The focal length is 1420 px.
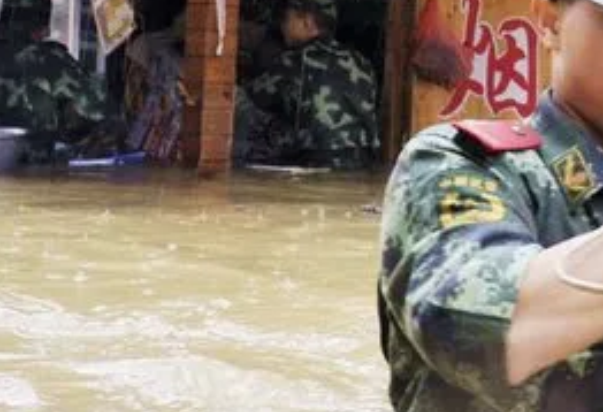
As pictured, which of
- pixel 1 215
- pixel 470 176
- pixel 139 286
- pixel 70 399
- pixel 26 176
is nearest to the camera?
pixel 470 176

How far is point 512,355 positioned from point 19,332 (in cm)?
325

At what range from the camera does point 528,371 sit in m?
2.12

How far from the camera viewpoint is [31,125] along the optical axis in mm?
11323

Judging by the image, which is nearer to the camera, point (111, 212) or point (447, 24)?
point (111, 212)

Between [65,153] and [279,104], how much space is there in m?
1.78

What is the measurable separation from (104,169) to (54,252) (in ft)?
14.6

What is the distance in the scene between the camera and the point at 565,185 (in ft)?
8.21

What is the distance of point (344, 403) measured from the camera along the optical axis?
163 inches

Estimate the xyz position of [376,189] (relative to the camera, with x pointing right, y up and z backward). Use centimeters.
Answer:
(54, 12, -1033)

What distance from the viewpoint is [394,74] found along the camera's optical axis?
12.1 meters

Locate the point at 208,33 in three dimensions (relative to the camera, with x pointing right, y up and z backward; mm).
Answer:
(-694, 1296, -10793)

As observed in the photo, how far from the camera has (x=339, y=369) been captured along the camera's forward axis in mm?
4646

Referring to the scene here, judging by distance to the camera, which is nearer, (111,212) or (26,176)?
(111,212)

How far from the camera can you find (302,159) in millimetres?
11914

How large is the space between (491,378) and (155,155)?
1032cm

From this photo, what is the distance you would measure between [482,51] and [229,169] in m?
2.63

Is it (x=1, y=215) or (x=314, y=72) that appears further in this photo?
(x=314, y=72)

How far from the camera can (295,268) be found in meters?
6.70

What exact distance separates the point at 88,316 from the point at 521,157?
10.4 feet

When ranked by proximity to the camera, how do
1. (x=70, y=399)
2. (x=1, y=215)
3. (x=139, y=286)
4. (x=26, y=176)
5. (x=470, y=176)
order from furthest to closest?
1. (x=26, y=176)
2. (x=1, y=215)
3. (x=139, y=286)
4. (x=70, y=399)
5. (x=470, y=176)

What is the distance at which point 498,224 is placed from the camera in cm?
225

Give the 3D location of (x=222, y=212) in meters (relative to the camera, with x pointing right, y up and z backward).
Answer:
(-0.47, -0.04, -8.58)
